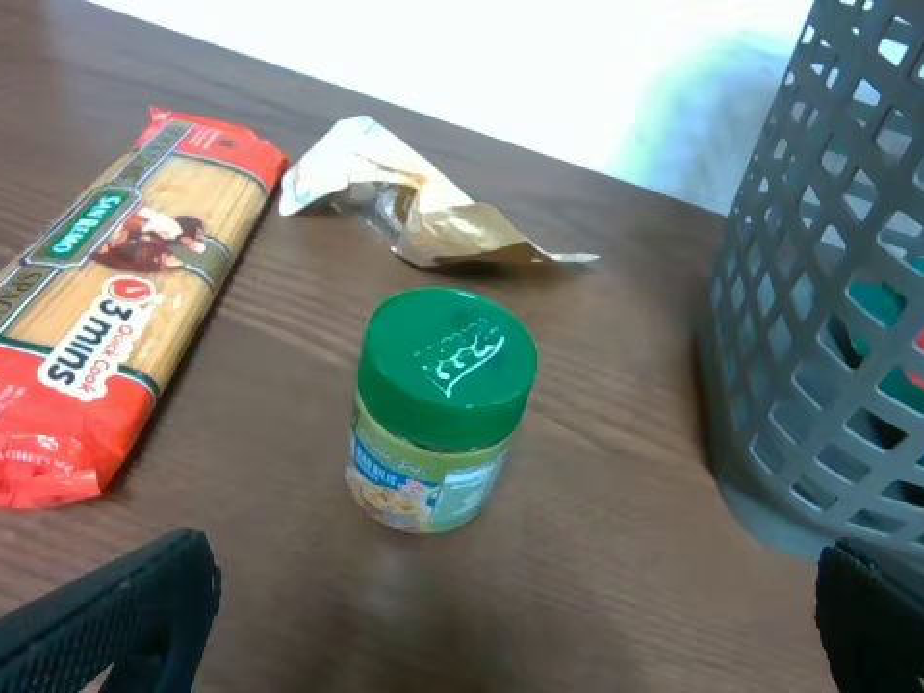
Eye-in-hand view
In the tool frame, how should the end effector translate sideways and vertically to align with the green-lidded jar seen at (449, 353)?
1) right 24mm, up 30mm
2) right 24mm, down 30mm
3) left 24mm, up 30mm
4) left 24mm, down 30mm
4
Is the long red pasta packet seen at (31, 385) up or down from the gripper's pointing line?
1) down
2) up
1
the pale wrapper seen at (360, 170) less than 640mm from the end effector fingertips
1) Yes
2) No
1
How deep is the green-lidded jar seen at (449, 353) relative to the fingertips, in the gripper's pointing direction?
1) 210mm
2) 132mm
2
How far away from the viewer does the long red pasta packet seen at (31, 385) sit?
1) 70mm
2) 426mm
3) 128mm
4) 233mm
4
